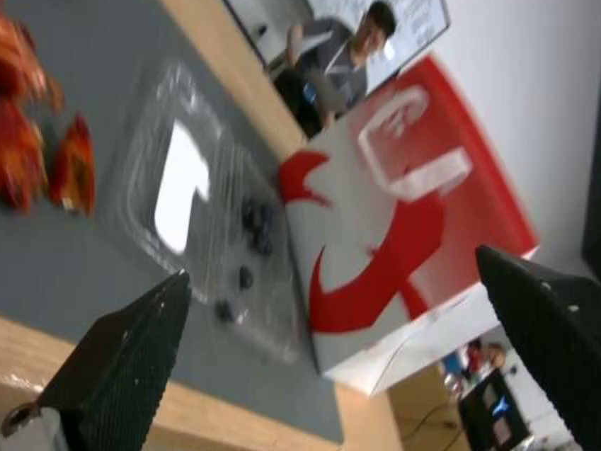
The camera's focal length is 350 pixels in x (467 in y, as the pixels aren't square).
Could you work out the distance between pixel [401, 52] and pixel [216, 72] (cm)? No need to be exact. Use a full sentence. A straight line from pixel [401, 52] to pixel [216, 72] would be 275 centimeters long.
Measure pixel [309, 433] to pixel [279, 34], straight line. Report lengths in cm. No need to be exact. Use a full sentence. The estimated distance from pixel [279, 34] to pixel [309, 433] is 289 centimeters.
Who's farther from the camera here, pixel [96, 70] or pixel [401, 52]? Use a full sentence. Comparing pixel [96, 70] with pixel [401, 52], the object at greater depth is pixel [401, 52].
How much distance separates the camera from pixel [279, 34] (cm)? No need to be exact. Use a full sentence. Pixel [279, 34] appears at a camera distance of 289 centimeters.
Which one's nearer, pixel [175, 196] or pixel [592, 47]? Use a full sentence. Between pixel [175, 196] and pixel [592, 47], the one that comes first in depth is pixel [175, 196].
